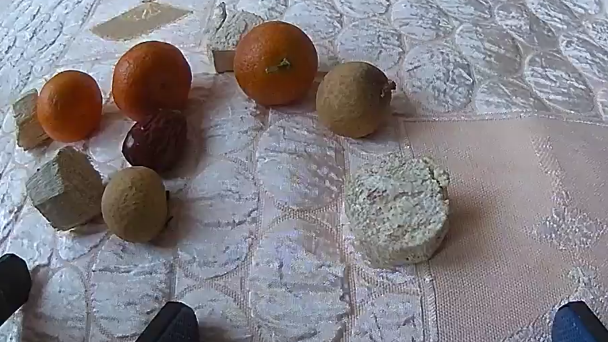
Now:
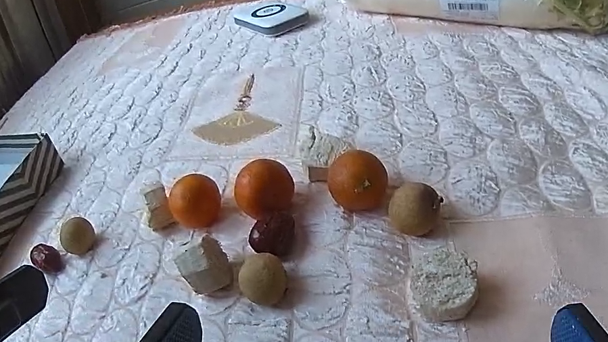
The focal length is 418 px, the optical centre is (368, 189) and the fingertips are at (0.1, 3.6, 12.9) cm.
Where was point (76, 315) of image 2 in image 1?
out of view
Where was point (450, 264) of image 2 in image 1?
[407, 177]
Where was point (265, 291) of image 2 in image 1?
[134, 221]
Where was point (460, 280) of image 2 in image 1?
[422, 201]
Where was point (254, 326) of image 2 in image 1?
[124, 274]
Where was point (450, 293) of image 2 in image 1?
[406, 223]
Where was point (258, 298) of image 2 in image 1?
[125, 231]
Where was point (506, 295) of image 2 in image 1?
[492, 225]
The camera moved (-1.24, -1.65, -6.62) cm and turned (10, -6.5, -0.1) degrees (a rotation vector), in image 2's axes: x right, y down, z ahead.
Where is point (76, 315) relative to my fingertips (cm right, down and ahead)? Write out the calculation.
Match in image 1: out of view, so can't triangulate
Depth by eye ≈ 19.3 cm
Right of the camera ≈ -17.2 cm
Down from the camera ≈ 7.4 cm
From the fingertips = (right, down, depth) - fingertips = (-17.2, 7.4, 19.3) - (0.1, 3.6, 12.9) = (-17.3, 3.8, 6.4) cm
If I closed now, would that point be between the fingertips? no
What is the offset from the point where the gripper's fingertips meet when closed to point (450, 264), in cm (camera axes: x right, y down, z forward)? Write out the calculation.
Match in image 1: (407, 177)
Lens distortion: too large to triangulate
Depth by eye ≈ 18.0 cm
Right of the camera = (x - centre x) × depth / focal length = (450 - 368) × 18.0 / 418 = 3.5 cm
Down from the camera = (y - centre y) × depth / focal length = (264 - 189) × 18.0 / 418 = 3.2 cm
From the fingertips = (right, down, depth) - fingertips = (3.5, 3.2, 18.0) - (0.1, 3.6, 12.9) = (3.4, -0.4, 5.1) cm
If I closed now, would that point be between the fingertips? no
